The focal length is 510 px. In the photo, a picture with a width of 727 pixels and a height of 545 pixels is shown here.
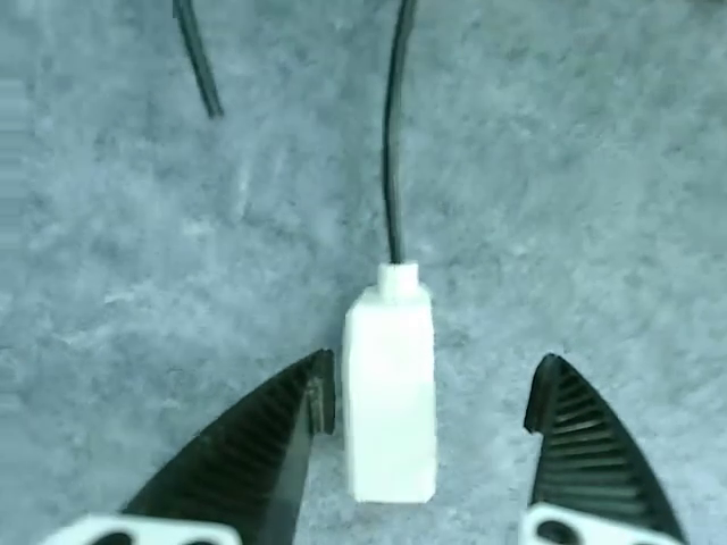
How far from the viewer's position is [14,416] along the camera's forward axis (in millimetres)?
136

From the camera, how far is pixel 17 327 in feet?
0.43

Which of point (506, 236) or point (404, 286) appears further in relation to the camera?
point (506, 236)

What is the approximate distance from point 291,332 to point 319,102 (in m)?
0.06

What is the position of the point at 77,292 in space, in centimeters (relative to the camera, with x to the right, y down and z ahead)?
(-7.6, 0.5, 13.1)

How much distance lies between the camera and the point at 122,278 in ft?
0.43

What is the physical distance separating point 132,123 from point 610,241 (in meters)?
0.13

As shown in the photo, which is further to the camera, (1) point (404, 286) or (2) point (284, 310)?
(2) point (284, 310)

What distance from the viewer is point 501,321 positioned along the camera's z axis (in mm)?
147

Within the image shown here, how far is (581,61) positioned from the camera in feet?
0.44

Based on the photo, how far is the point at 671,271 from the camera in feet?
0.49

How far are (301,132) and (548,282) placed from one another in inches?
3.12

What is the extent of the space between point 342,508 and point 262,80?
0.12 meters

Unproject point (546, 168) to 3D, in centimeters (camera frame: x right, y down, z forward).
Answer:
(4.6, -2.8, 13.8)

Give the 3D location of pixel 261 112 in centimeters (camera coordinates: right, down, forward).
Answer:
(-2.9, -4.0, 12.7)

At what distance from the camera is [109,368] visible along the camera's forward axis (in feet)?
0.45

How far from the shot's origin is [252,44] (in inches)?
4.85

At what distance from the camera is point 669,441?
0.16 metres

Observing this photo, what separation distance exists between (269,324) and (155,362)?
0.03m
